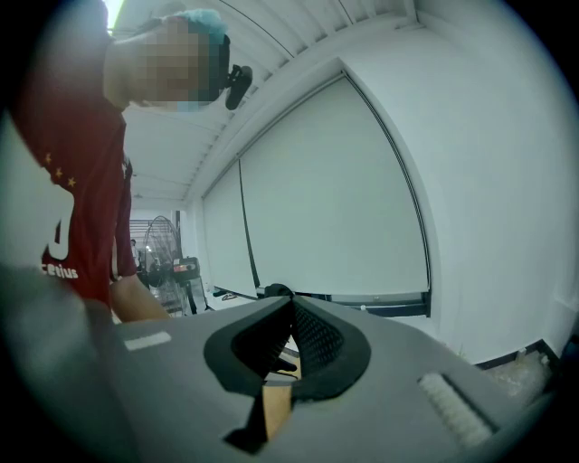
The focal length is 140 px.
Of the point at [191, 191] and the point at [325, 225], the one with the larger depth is the point at [191, 191].
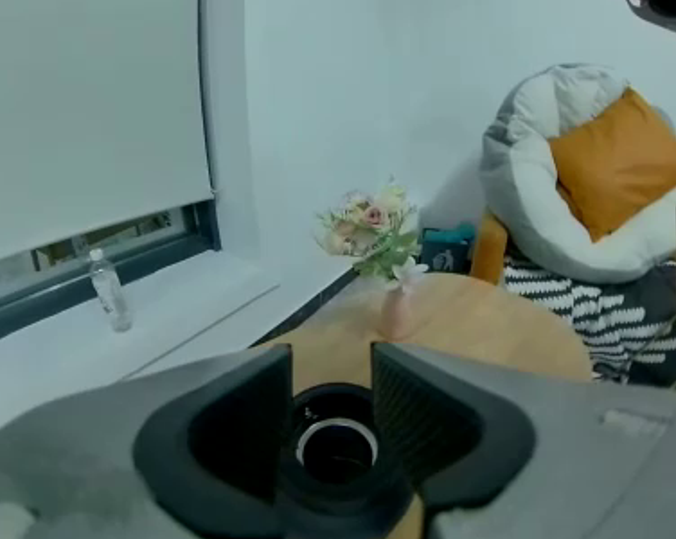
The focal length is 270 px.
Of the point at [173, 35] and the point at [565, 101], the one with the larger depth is the point at [565, 101].
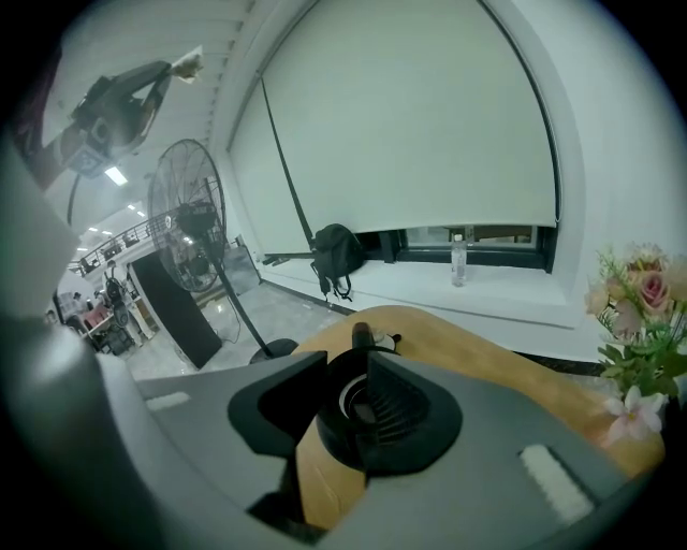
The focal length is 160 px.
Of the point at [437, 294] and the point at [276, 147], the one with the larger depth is the point at [276, 147].
